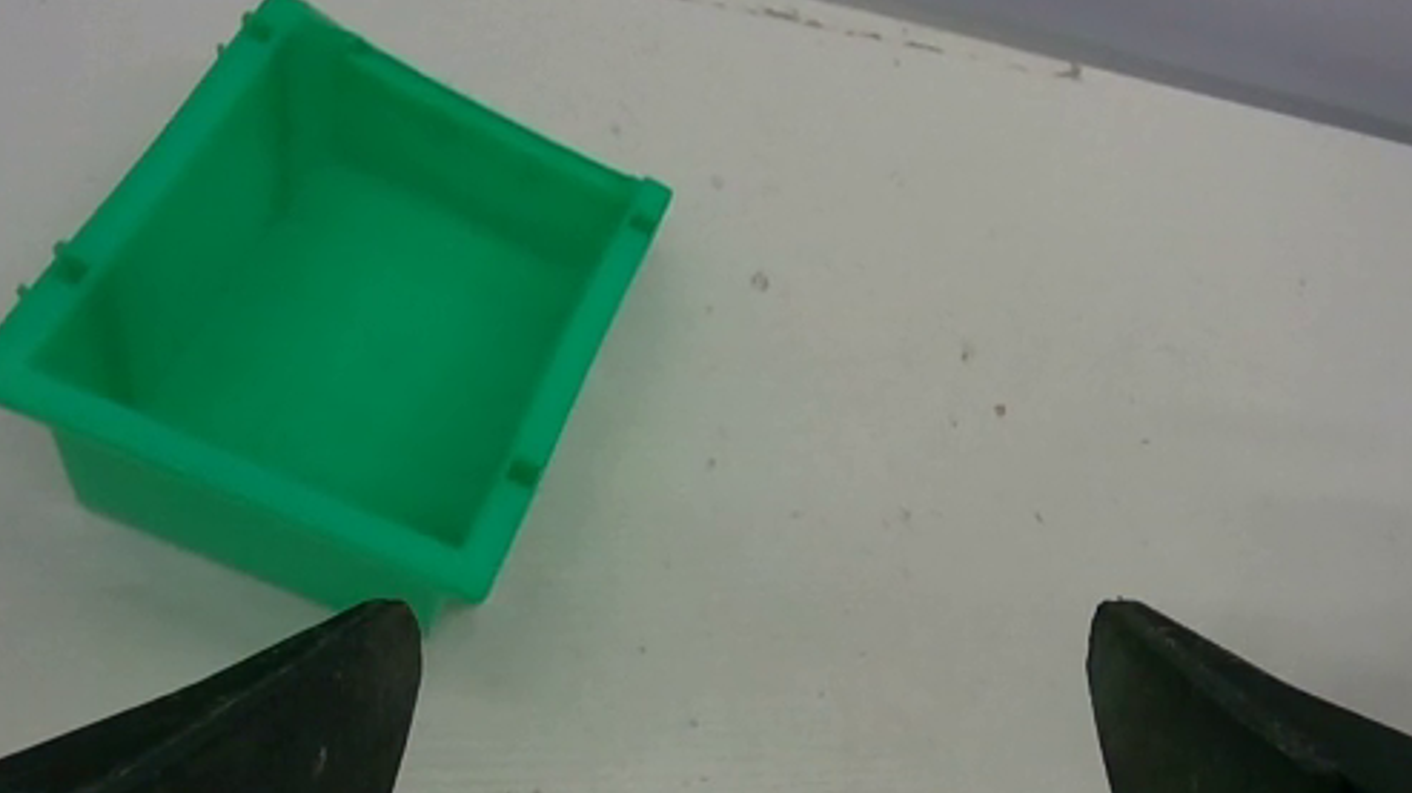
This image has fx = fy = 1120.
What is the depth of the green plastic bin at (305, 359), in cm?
34.9
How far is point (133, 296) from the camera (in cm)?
28.1
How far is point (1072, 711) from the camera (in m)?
0.409
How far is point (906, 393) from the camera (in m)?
0.441
